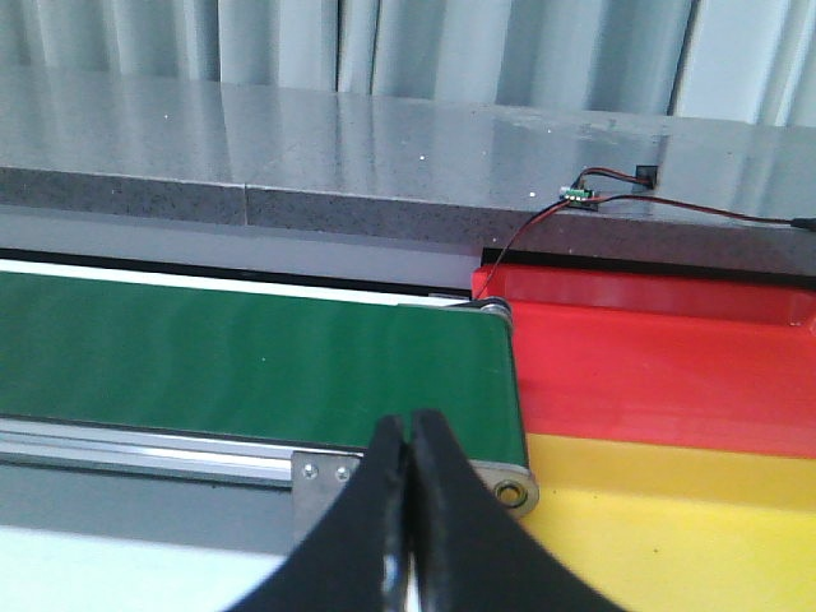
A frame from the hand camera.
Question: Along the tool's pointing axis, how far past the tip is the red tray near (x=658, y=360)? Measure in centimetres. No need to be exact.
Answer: About 36 centimetres

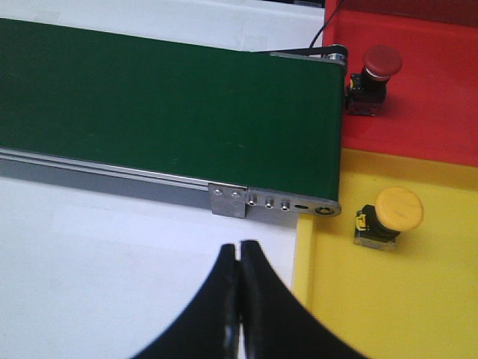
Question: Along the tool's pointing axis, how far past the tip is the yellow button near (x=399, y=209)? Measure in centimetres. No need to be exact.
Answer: About 17 centimetres

